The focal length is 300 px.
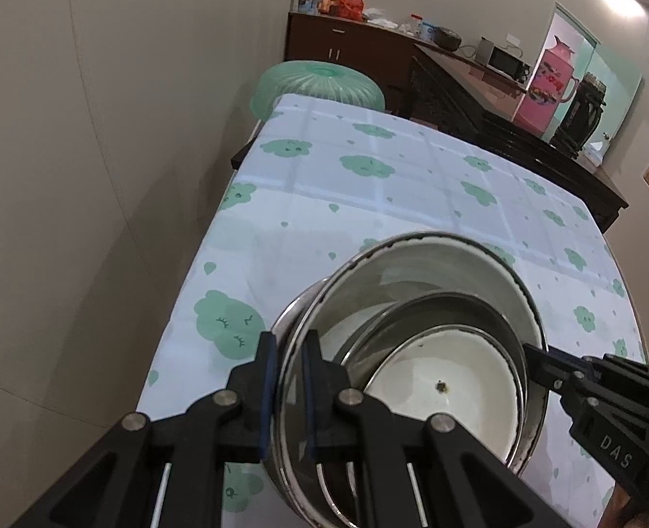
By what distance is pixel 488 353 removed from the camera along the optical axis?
144 mm

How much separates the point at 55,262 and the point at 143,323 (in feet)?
1.186

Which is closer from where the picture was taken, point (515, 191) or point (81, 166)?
point (81, 166)

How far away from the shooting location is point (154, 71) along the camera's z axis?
1.434 feet

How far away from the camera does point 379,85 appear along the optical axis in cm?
222.7

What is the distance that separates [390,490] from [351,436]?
0.023 meters

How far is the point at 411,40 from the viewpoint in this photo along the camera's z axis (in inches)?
74.21

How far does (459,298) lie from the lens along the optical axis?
0.147 metres

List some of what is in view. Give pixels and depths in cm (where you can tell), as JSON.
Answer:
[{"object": "pink thermos", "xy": [547, 82]}, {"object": "green mesh food cover", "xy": [318, 87]}, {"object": "dark sideboard", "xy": [469, 92], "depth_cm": 74.7}]

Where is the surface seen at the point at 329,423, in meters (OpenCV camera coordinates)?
(0.002, 0.043, 0.072)

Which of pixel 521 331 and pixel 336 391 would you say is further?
pixel 521 331

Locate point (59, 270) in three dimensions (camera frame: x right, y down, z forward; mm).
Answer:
(-387, 9, 308)

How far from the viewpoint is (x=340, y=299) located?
0.129 meters

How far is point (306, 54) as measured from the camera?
2031 mm

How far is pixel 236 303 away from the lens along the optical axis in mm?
230

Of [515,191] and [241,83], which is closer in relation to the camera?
[515,191]

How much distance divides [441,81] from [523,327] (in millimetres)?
1144

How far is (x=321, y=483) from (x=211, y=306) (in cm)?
16.9
